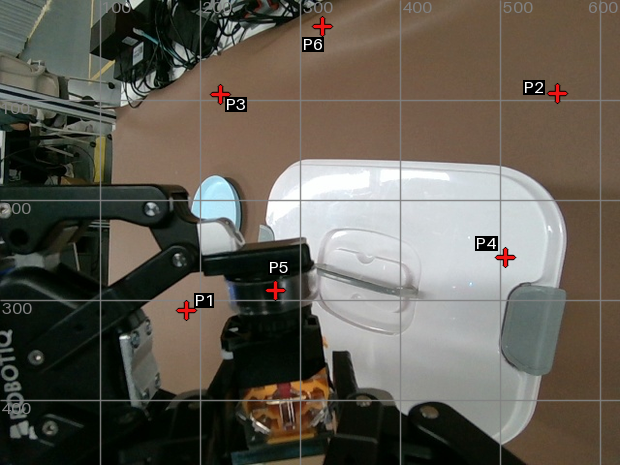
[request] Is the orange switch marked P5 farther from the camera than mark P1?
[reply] Nope
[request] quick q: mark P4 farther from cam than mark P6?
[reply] Nope
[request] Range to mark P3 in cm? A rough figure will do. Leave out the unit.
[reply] 85
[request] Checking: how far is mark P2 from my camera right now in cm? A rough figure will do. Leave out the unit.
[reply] 40
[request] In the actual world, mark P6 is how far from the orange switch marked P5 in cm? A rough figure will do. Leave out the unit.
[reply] 64
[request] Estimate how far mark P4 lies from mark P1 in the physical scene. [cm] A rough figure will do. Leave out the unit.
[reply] 74
